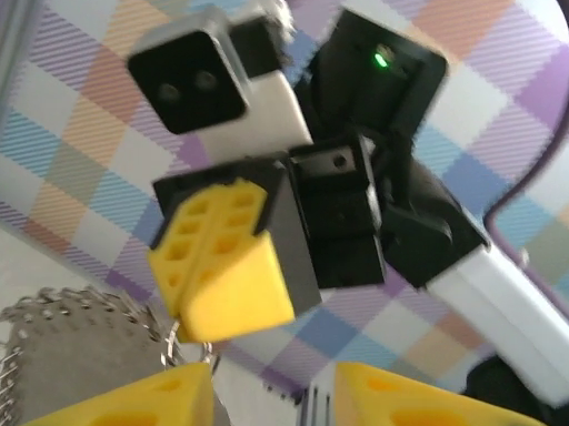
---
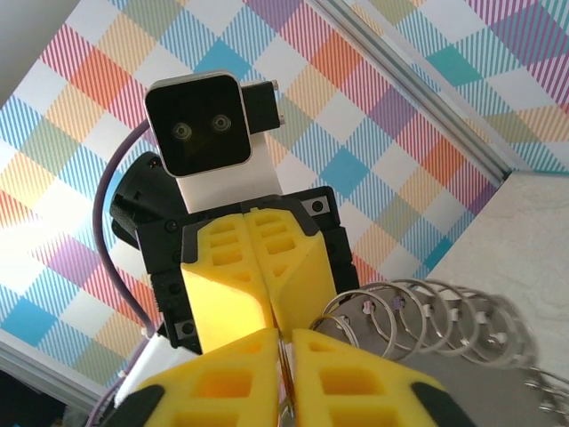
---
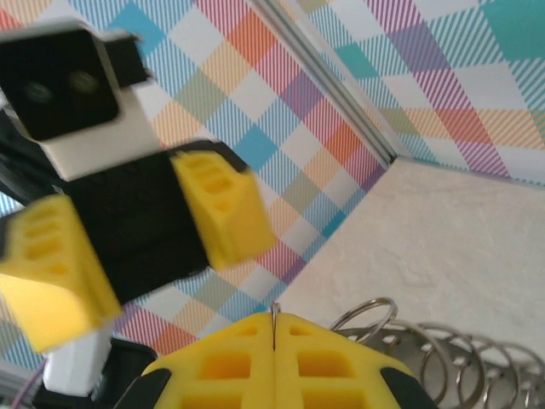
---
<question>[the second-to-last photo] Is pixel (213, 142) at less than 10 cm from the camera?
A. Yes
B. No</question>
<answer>B.</answer>
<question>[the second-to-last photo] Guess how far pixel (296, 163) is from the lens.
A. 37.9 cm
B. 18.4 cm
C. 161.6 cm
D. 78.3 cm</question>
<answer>D.</answer>
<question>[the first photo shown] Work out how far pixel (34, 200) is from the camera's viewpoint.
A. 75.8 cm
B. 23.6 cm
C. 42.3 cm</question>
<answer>A.</answer>
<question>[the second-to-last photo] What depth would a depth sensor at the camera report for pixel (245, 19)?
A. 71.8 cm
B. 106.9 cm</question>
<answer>A.</answer>
